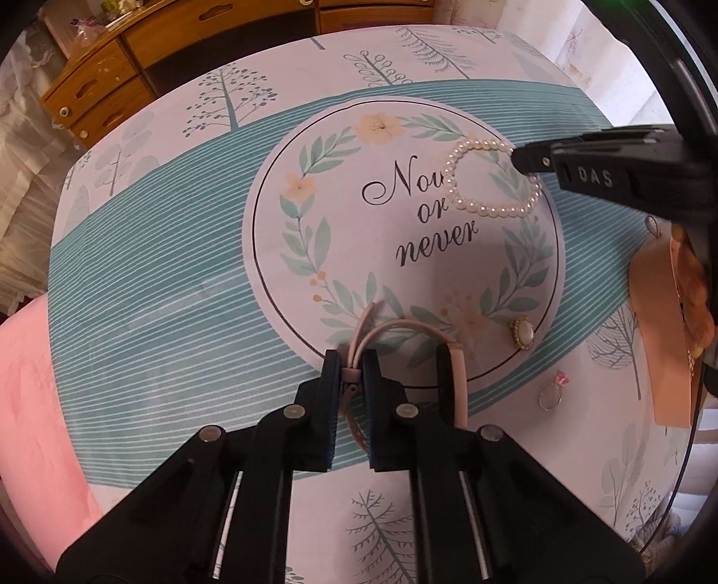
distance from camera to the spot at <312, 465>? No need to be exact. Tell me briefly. It's 6 cm away.
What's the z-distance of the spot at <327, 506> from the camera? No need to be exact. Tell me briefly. Looks like 11 cm.
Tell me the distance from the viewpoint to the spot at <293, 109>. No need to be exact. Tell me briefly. 17 cm or so.
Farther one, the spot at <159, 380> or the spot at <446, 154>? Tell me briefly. The spot at <446, 154> is deeper.
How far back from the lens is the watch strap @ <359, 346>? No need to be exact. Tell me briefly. About 13 cm from the camera.
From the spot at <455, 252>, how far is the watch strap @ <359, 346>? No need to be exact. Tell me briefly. Around 7 cm, point to point.
